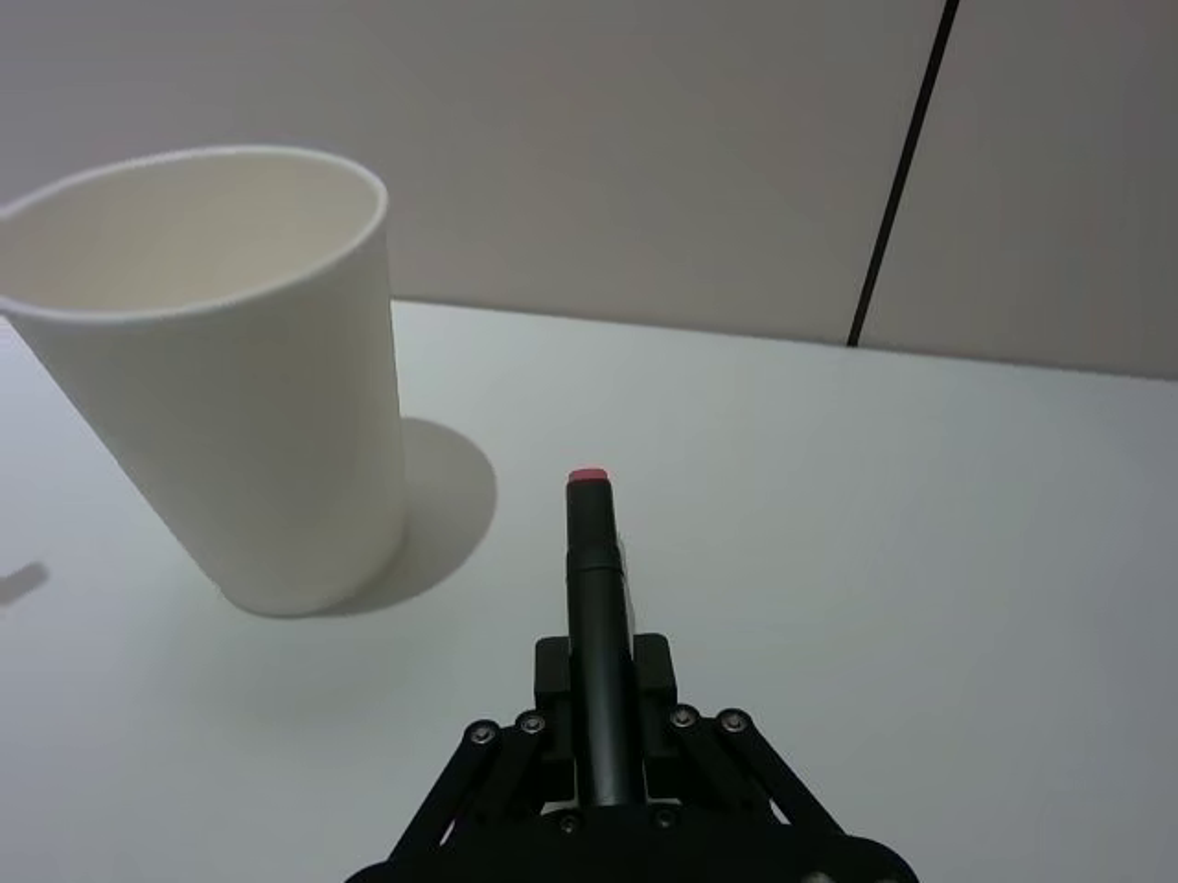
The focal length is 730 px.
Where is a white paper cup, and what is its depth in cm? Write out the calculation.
Pixel: (166, 249)
Edge pixels: (186, 151), (214, 581)
Span in the image = √((214 − 186)² + (581 − 151)²) = 431 px
Real span ≈ 12.1 cm
Distance from the camera = focal length × real span / span in the image = 730 × 12.1 / 431 = 20.5 cm
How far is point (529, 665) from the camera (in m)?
0.217
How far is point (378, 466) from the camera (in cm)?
20.5
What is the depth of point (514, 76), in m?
0.283
